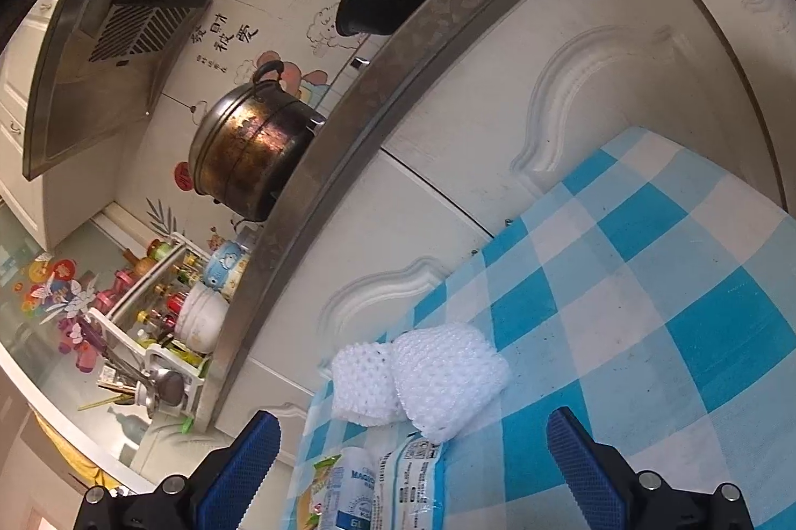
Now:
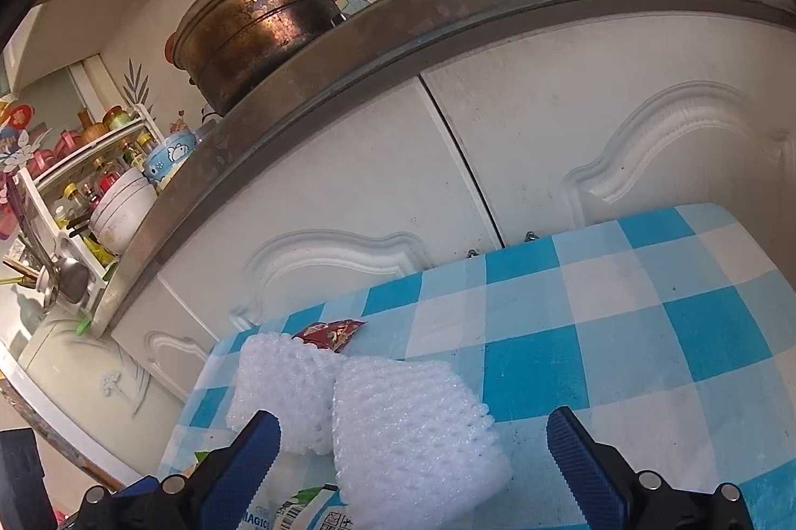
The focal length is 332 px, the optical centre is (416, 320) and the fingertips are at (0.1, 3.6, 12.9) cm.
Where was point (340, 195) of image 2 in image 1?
[367, 248]
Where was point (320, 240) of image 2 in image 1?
[366, 285]
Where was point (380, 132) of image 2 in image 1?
[375, 194]
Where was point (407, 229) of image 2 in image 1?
[422, 254]
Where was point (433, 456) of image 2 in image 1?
[460, 373]
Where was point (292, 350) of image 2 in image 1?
[363, 350]
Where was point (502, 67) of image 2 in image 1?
[429, 117]
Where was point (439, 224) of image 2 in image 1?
[442, 241]
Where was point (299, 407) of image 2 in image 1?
[377, 384]
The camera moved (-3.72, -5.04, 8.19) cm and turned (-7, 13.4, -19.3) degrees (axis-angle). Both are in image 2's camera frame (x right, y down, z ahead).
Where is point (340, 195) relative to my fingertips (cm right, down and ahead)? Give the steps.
In image 1: (367, 248)
Lens distortion: too large to triangulate
Depth by eye ≈ 25.7 cm
Right of the camera ≈ -6.3 cm
Down from the camera ≈ -10.4 cm
Offset = (right, down, depth) − fingertips = (-6.3, -10.4, 25.7) − (0.1, 3.6, 12.9) = (-6.4, -14.0, 12.8) cm
Between the fingers? no
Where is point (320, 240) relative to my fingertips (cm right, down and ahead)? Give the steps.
In image 1: (366, 285)
Lens distortion: too large to triangulate
Depth by eye ≈ 29.2 cm
Right of the camera ≈ -9.0 cm
Down from the camera ≈ -7.4 cm
Offset = (right, down, depth) − fingertips = (-9.0, -7.4, 29.2) − (0.1, 3.6, 12.9) = (-9.1, -11.0, 16.3) cm
Between the fingers? no
